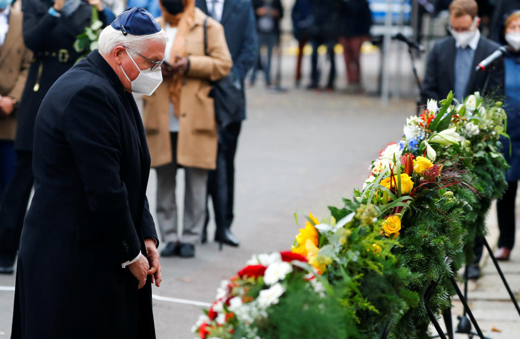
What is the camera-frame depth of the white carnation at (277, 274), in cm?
412.5
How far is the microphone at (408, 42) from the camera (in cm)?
1160.2
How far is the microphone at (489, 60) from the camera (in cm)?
1053.9
